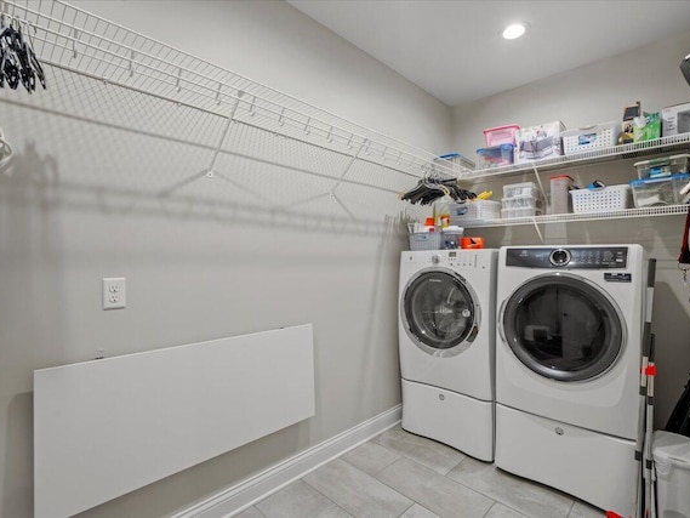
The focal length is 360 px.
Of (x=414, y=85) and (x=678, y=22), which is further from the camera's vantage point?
(x=414, y=85)

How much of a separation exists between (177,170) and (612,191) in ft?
7.83

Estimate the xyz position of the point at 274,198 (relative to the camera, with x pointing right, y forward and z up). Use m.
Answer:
(-0.38, 1.95, 0.33)

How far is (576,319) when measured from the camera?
1869 millimetres

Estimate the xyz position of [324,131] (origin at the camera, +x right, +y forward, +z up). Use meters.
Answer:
(-0.12, 2.17, 0.78)

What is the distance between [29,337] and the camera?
1.27 meters

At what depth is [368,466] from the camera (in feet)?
6.97

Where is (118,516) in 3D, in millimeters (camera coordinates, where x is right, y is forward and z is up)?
(-892, 1435, -1014)

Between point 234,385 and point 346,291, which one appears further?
point 346,291

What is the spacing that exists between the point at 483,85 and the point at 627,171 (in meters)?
1.26

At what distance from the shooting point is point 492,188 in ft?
9.80

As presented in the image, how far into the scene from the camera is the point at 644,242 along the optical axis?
7.26ft

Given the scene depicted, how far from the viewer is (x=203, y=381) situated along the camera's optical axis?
1.60m

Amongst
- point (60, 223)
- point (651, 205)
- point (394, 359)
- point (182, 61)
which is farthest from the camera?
point (394, 359)

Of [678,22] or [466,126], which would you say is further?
[466,126]

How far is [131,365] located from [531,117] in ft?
10.2

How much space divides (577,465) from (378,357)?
49.8 inches

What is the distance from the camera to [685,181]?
1.82 metres

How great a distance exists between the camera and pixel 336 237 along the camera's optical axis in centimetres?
226

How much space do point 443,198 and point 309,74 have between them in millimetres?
1347

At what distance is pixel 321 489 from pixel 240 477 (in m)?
0.44

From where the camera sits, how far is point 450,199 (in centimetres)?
279

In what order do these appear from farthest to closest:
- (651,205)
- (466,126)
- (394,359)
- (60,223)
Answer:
1. (466,126)
2. (394,359)
3. (651,205)
4. (60,223)
